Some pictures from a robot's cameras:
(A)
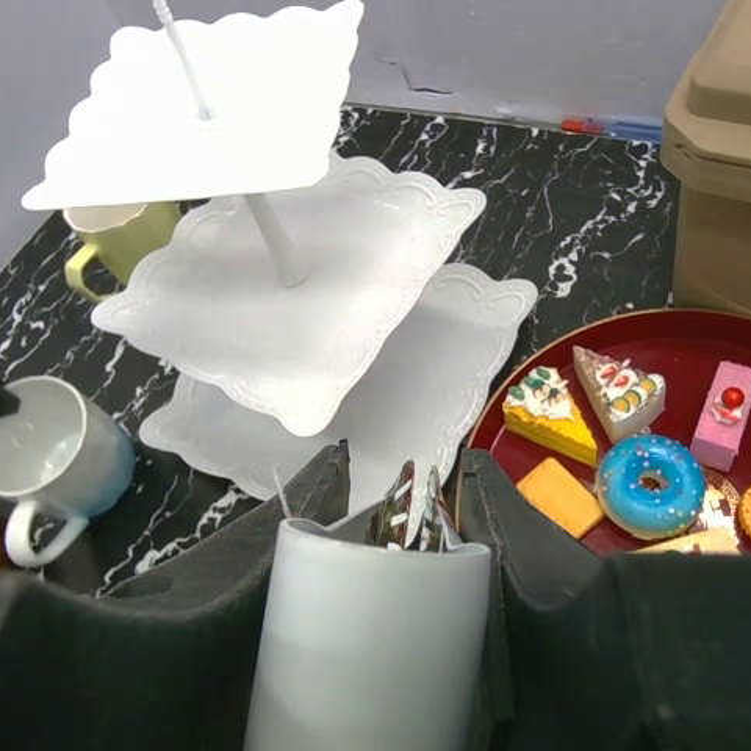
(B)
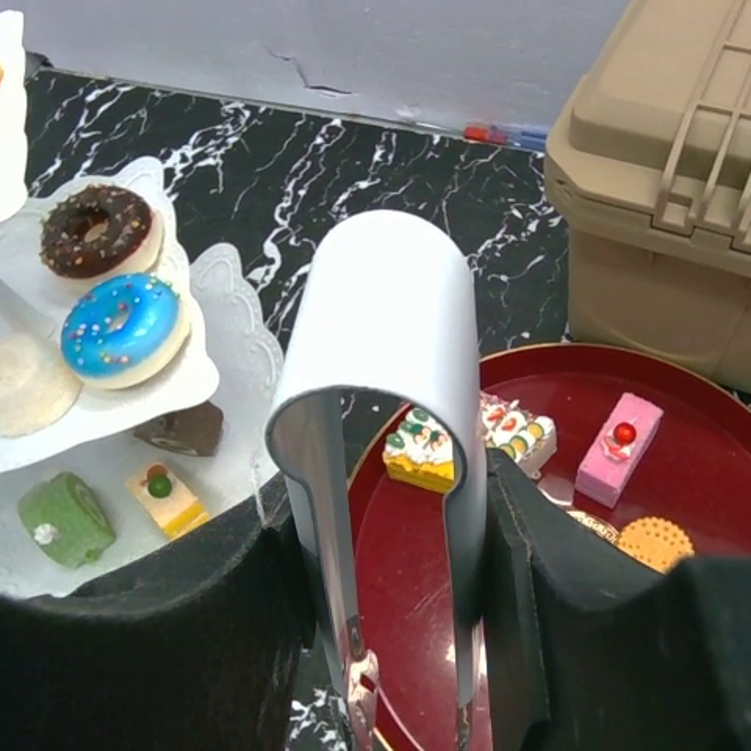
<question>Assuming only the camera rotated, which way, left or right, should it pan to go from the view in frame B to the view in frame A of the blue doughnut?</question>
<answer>Left.</answer>
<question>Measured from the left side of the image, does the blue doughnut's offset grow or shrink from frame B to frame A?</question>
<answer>Grow.</answer>
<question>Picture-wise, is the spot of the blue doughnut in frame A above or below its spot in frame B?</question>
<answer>Below.</answer>
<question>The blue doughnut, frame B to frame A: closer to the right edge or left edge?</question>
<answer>Right edge.</answer>
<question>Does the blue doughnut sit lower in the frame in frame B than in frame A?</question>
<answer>No.</answer>
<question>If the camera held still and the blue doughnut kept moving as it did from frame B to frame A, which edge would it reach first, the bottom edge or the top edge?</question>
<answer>The bottom edge.</answer>
